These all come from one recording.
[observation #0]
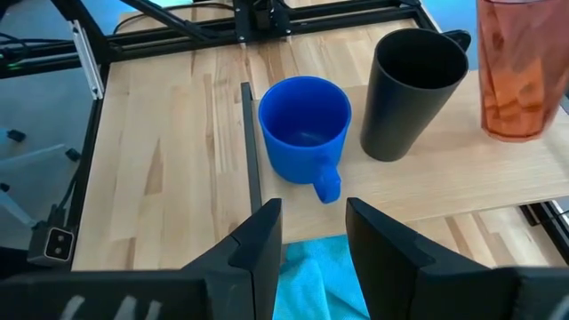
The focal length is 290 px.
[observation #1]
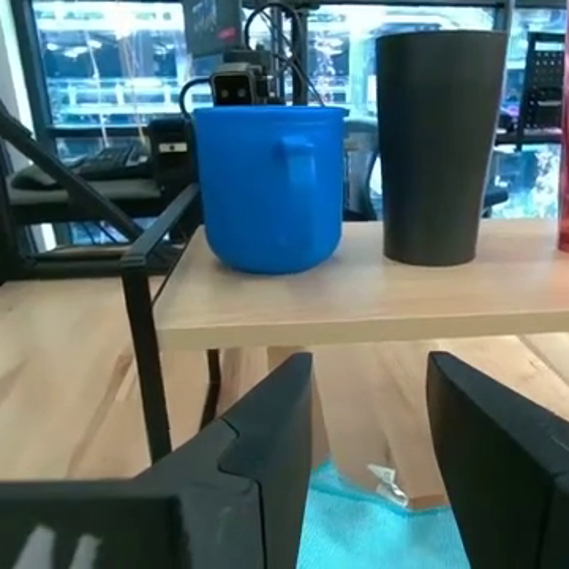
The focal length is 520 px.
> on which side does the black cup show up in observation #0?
right
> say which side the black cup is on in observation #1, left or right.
right
